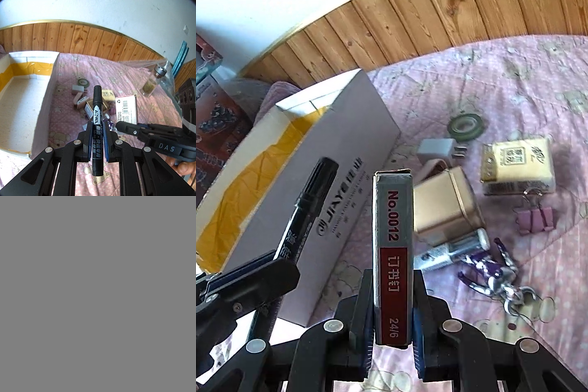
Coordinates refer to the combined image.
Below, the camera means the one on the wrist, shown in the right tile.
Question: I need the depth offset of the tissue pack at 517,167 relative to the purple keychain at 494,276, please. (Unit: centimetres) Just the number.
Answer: 3.8

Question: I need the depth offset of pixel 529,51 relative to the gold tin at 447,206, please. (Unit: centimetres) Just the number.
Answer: 18.2

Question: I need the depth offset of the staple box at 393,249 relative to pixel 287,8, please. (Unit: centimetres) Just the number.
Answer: -44.4

